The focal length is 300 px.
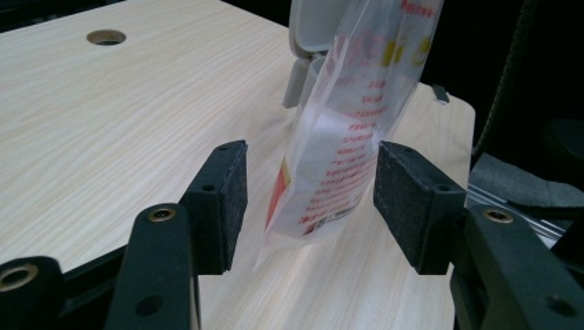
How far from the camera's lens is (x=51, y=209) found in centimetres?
23.7

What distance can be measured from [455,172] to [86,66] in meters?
0.470

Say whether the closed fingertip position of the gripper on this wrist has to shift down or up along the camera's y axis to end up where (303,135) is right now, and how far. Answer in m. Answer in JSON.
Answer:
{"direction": "up", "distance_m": 0.020}

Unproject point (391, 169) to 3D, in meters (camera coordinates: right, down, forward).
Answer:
(0.033, 0.002, 0.099)

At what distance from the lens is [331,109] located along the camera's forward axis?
122 millimetres

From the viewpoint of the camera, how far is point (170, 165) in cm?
28.8

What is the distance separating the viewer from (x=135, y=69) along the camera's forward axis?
382 millimetres

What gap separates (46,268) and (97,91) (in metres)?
0.348

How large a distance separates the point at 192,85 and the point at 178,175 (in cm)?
14.8

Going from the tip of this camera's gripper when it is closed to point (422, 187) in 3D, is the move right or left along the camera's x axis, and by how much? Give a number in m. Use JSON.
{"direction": "right", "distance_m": 0.026}

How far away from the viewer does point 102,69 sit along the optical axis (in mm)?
370

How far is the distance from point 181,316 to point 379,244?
0.819 ft

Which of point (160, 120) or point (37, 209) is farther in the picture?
point (160, 120)

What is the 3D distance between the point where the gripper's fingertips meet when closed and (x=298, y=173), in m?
0.024

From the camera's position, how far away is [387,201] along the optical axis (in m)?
0.104

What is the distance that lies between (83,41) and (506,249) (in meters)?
0.507

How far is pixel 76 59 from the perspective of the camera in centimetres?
37.3

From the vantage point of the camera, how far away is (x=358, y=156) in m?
0.140

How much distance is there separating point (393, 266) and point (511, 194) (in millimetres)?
1370

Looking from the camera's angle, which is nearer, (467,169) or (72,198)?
(72,198)

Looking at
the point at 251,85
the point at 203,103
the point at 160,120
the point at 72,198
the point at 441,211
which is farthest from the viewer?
the point at 251,85

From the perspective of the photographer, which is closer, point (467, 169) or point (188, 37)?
point (467, 169)

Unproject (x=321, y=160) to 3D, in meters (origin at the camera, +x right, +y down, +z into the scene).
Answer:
(0.013, -0.002, 0.134)

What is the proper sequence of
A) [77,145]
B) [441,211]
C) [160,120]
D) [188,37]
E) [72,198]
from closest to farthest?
[441,211] → [72,198] → [77,145] → [160,120] → [188,37]

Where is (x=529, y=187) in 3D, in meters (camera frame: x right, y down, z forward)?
(1.097, 0.104, 1.368)

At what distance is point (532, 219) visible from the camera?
3.956ft

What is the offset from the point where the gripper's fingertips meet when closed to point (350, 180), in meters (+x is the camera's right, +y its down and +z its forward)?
(0.020, 0.000, 0.035)
